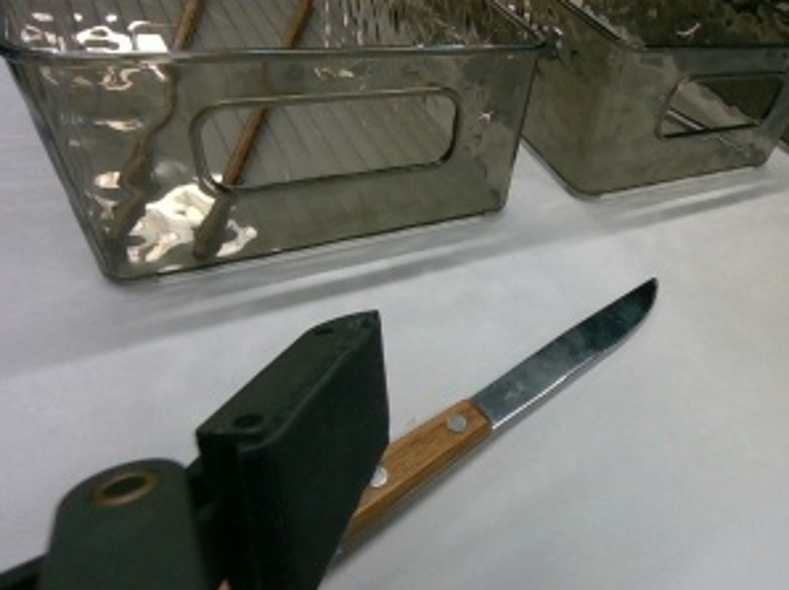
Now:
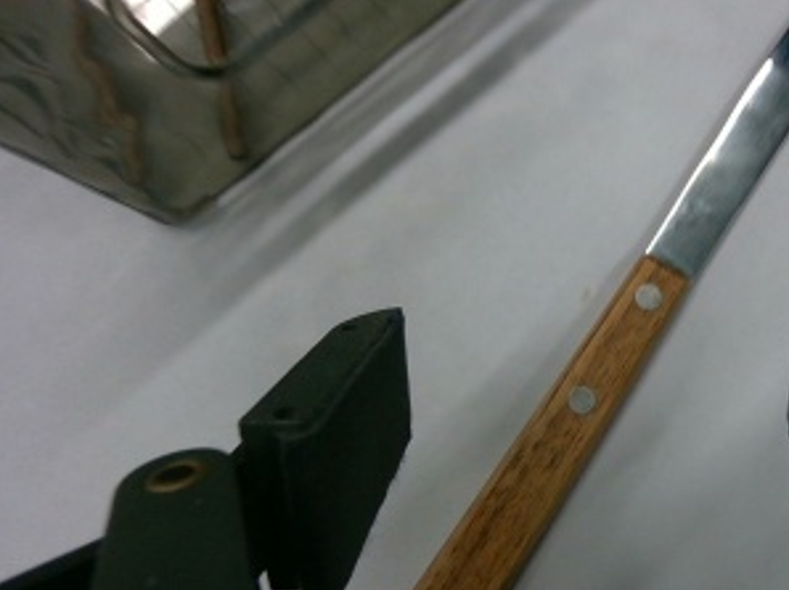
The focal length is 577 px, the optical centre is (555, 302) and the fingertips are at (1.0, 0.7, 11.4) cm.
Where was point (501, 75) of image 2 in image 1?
[409, 276]
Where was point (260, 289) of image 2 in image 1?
[154, 343]
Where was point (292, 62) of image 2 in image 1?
[268, 216]
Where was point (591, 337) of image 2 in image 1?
[404, 437]
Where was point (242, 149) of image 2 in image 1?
[204, 251]
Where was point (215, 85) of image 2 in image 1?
[215, 198]
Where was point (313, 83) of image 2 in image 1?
[280, 232]
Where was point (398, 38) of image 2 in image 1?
[349, 233]
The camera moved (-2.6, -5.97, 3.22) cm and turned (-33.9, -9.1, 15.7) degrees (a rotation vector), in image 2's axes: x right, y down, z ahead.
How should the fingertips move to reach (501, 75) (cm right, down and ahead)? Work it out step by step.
In image 1: (409, 276)
Lens distortion: small
Without the rotation = (409, 276) rotated by (33.9, 9.1, -15.7) degrees = (430, -72)
Shift in y = -72 − 75 = -147 px
Pixels from centre = -72 − 302 = -374 px
Depth = (focal length × move down − pixels from centre × move ahead) ÷ shift = (577 × (-5.97) − (-374) × 3.22) ÷ (-147) = (-3444.69 − (-1204.28)) ÷ (-147) = -2240.41 ÷ (-147) = 15.2 cm
Right of the camera = (x − centre x) × depth ÷ focal length = (501 − 555) × 15.2 ÷ 577 = -1.4 cm
Down from the camera = (y − centre y) × depth ÷ focal length = (75 − 302) × 15.2 ÷ 577 = -6.0 cm
Offset = (right, down, depth) − fingertips = (-1.4, -6.0, 15.2) − (1.0, 0.7, 11.4) = (-2.4, -6.7, 3.8) cm
Between the fingers? no
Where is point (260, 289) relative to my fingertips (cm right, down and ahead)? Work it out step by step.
In image 1: (154, 343)
Lens distortion: small
Without the rotation = (154, 343) rotated by (33.9, 9.1, -15.7) degrees = (230, 93)
Shift in y = 93 − 289 = -196 px
Pixels from centre = 93 − 302 = -209 px
Depth = (focal length × move down − pixels from centre × move ahead) ÷ shift = (577 × (-5.97) − (-209) × 3.22) ÷ (-196) = (-3444.69 − (-672.98)) ÷ (-196) = -2771.71 ÷ (-196) = 14.1 cm
Right of the camera = (x − centre x) × depth ÷ focal length = (260 − 555) × 14.1 ÷ 577 = -7.2 cm
Down from the camera = (y − centre y) × depth ÷ focal length = (289 − 302) × 14.1 ÷ 577 = -0.3 cm
Offset = (right, down, depth) − fingertips = (-7.2, -0.3, 14.1) − (1.0, 0.7, 11.4) = (-8.2, -1.0, 2.7) cm
Between the fingers? no
